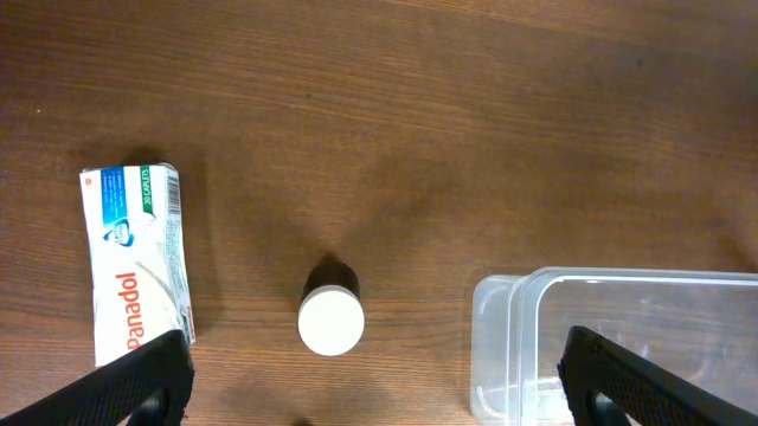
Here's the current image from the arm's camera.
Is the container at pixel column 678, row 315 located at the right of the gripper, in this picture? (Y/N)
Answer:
Y
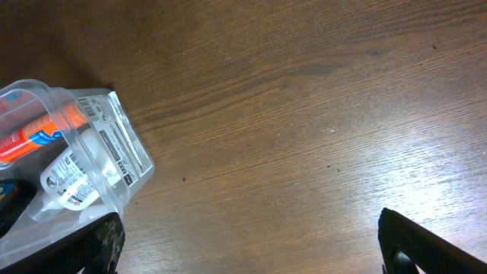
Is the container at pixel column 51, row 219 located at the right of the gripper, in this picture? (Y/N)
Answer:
N
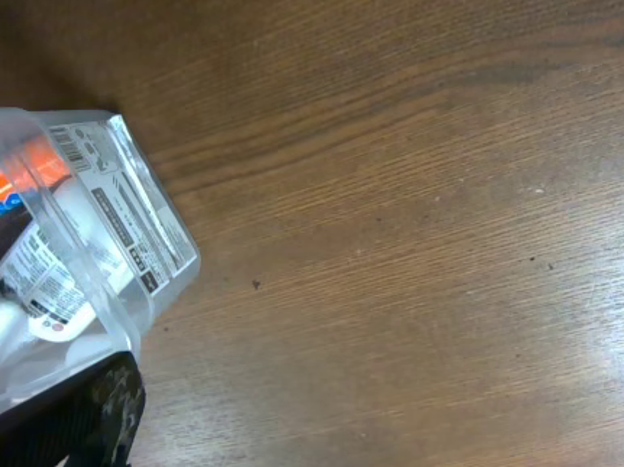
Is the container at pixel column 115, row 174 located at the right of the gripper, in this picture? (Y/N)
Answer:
N
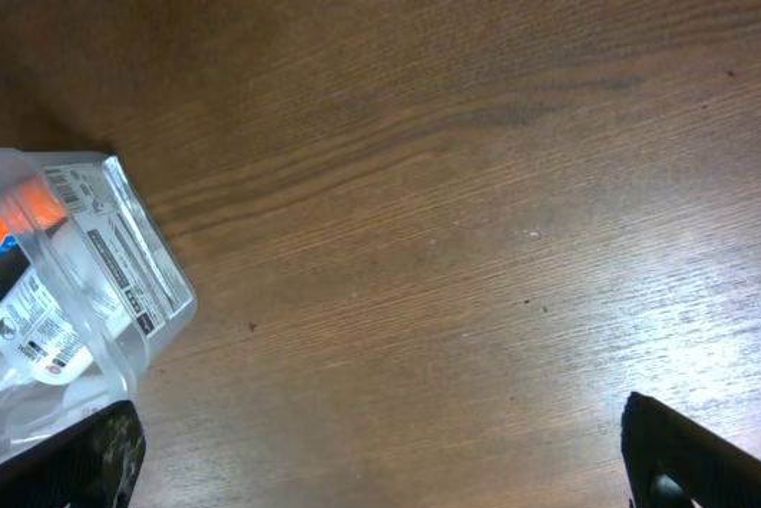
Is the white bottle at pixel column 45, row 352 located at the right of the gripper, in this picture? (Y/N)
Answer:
N
